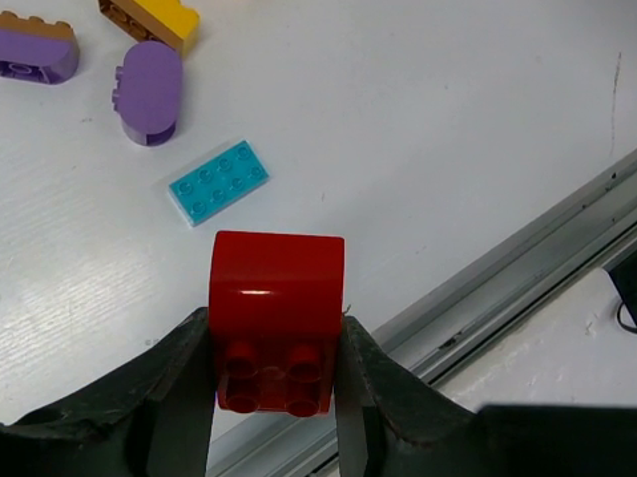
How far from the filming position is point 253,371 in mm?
130

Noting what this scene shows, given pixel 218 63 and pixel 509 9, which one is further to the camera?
pixel 509 9

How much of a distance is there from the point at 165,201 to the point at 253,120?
0.09 m

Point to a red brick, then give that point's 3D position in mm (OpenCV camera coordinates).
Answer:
[277, 316], at (-10, 19, 126)

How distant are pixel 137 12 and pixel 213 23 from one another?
0.06 m

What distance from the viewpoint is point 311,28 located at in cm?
41.6

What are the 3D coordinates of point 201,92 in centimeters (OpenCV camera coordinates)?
(-8.6, -10.7, 38.4)

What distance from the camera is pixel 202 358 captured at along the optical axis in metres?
0.12

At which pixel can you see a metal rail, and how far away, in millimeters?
[563,214], 477 millimeters

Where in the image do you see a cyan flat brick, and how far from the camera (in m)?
[220, 182], 0.361 m

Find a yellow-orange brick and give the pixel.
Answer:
[146, 3]

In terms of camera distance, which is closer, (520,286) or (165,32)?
(165,32)

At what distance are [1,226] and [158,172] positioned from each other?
0.11 meters

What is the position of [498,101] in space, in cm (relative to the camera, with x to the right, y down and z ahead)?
(15.4, -11.7, 46.1)

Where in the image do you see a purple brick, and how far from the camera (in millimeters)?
[20, 45], 321 millimeters

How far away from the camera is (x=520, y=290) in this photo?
0.46 meters

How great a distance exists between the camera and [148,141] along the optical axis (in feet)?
1.18

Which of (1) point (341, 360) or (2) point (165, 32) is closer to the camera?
(1) point (341, 360)

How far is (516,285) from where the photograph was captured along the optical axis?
1.507ft

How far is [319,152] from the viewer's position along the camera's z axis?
0.41 m

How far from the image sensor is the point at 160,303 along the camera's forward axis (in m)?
0.36

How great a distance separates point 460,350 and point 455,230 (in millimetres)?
99
